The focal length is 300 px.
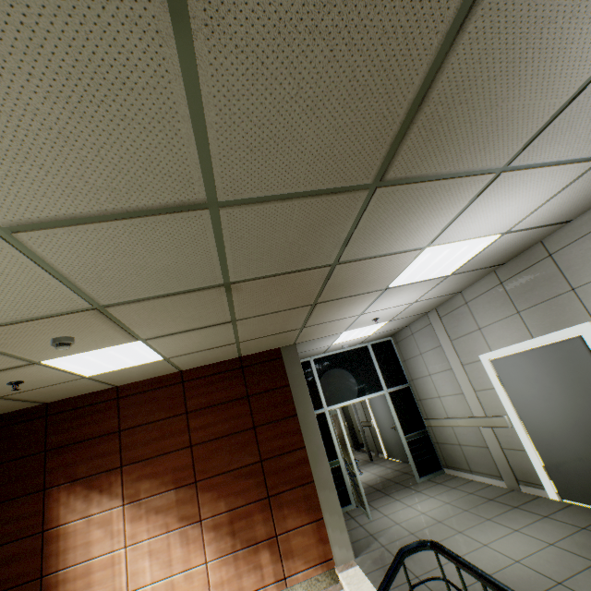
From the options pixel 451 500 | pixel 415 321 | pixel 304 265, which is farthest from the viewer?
pixel 415 321

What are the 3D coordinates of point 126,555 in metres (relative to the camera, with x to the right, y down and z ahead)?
(-2.30, 3.53, 4.01)

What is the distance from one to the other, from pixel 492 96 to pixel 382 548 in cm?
556

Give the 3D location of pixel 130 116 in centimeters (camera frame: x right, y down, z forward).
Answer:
(-61, -67, 110)

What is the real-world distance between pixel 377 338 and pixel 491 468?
11.0ft

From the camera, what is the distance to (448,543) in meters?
4.01

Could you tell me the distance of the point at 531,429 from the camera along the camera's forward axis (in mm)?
4469

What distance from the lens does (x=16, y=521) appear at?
400 centimetres

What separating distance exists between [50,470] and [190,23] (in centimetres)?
574

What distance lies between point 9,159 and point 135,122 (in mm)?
497

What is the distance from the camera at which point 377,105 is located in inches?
52.7

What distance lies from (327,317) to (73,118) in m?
3.71

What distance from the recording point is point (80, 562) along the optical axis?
3924 millimetres

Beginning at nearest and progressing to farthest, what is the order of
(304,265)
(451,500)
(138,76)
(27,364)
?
(138,76)
(304,265)
(27,364)
(451,500)

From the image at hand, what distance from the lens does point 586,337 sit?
3.53 metres

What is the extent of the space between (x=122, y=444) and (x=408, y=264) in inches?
191

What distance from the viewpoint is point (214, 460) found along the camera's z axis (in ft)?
15.1

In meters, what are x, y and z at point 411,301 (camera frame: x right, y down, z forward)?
(1.93, 0.10, 4.92)

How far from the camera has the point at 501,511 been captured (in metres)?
4.43

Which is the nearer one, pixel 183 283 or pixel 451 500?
pixel 183 283

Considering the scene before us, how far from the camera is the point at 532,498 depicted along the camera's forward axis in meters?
4.54

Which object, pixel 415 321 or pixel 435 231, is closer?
pixel 435 231

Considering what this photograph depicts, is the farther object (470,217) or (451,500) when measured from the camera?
(451,500)
